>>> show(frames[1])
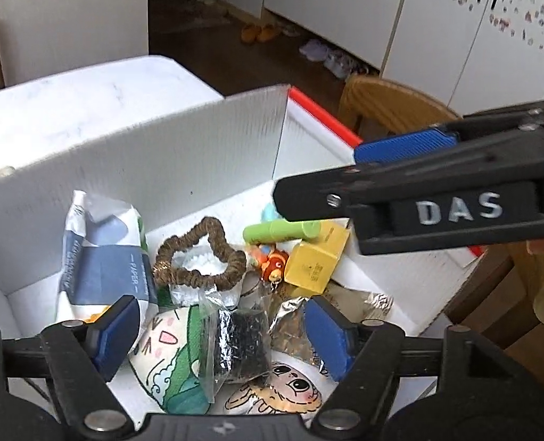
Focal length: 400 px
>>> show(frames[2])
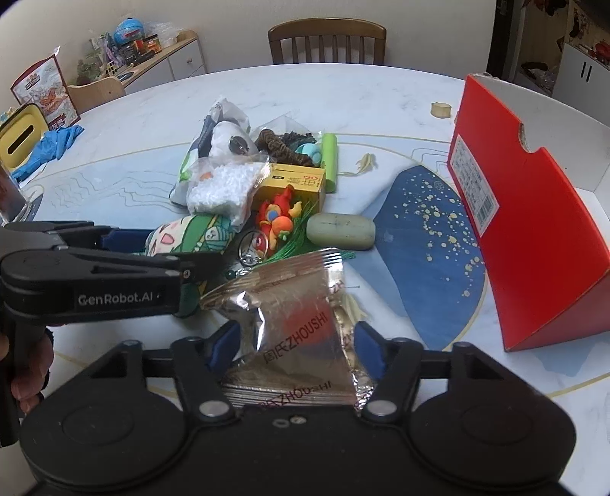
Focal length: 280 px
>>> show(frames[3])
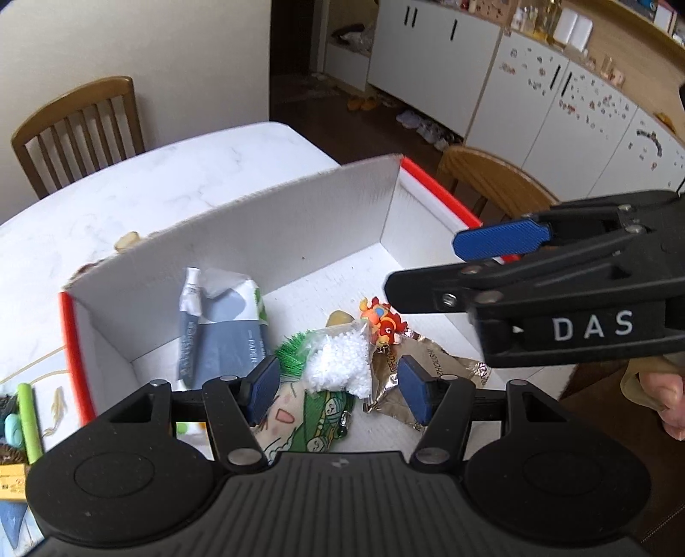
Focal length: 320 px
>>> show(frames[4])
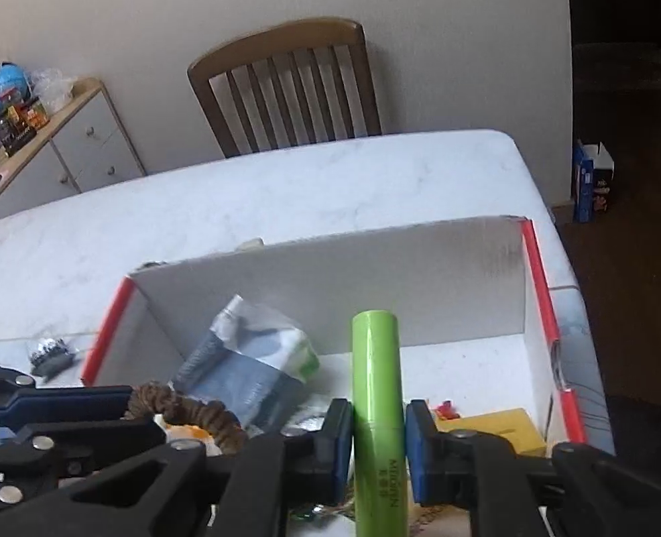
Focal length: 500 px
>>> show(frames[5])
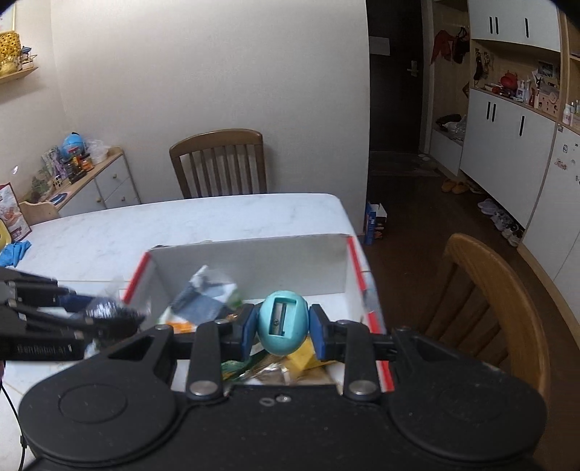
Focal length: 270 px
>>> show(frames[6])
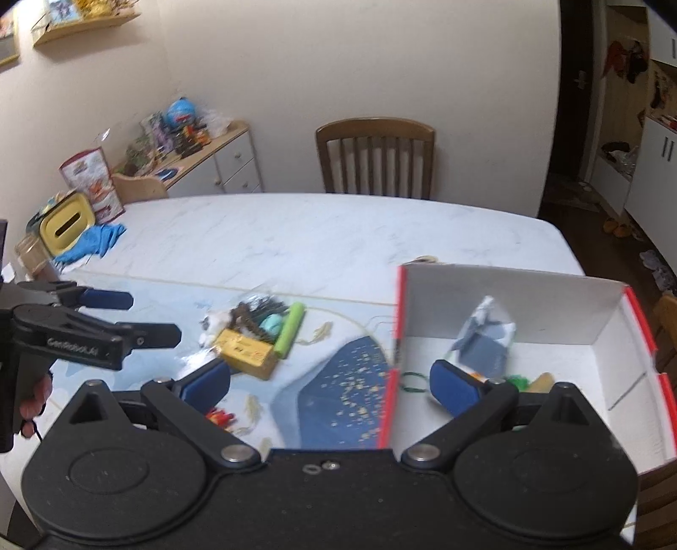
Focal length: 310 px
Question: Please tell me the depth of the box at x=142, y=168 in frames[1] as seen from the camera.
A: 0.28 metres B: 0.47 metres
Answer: A: 0.28 metres

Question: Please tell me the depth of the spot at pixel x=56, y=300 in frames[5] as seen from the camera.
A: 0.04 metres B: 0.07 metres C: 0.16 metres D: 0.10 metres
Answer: C: 0.16 metres

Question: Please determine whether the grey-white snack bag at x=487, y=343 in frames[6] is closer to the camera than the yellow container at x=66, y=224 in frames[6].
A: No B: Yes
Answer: B: Yes

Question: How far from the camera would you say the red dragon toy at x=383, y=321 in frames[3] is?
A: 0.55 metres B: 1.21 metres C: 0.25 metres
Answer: C: 0.25 metres

